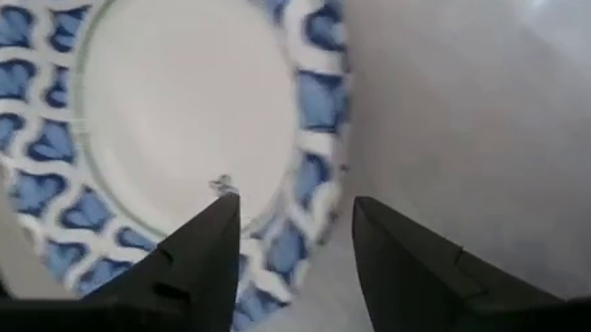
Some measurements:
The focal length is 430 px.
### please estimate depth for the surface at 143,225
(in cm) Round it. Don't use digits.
Twenty-two centimetres.

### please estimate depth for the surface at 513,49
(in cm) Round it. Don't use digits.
Eighteen centimetres.

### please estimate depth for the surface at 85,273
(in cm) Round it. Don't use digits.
Twenty centimetres.

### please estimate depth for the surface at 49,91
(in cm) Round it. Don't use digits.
Twenty-two centimetres.

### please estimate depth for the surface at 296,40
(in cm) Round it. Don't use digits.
Fourteen centimetres.

